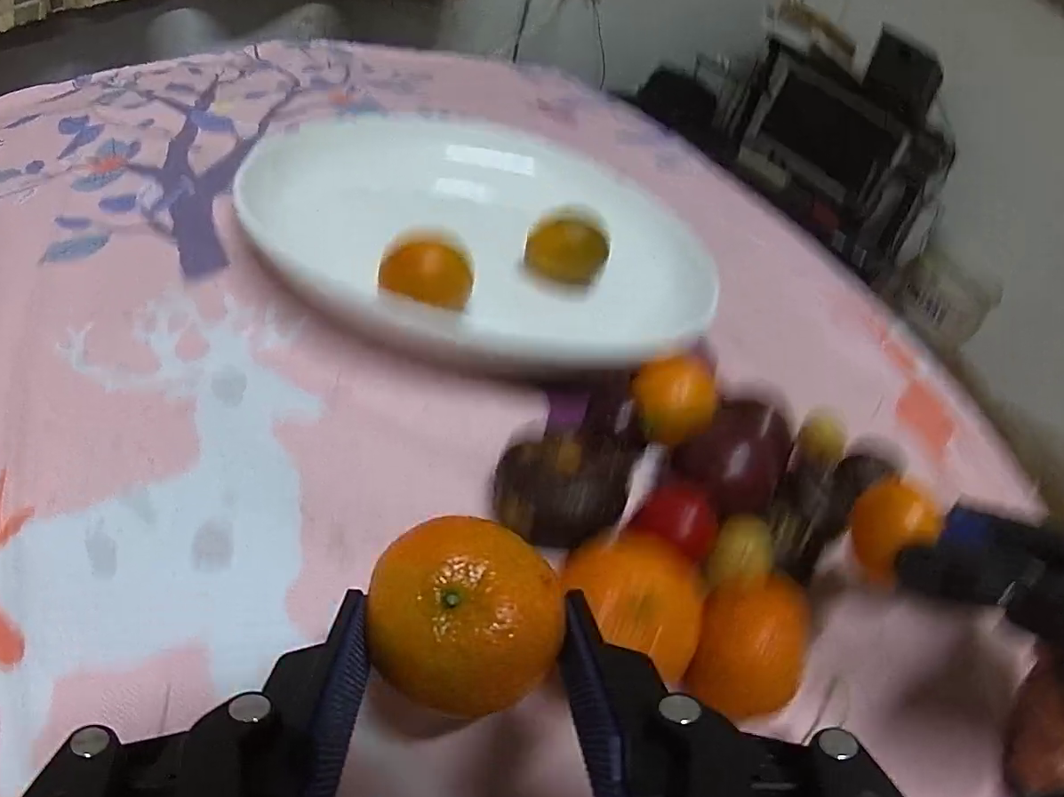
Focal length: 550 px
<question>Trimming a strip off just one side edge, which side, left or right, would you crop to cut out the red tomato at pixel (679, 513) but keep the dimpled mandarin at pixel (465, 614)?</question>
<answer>right</answer>
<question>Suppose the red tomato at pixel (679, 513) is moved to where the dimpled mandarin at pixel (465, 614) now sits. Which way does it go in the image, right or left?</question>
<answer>left</answer>
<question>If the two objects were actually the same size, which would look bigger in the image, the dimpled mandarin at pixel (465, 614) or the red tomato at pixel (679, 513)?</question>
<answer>the dimpled mandarin</answer>
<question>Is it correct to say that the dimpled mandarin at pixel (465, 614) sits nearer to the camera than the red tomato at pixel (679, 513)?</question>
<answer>yes</answer>
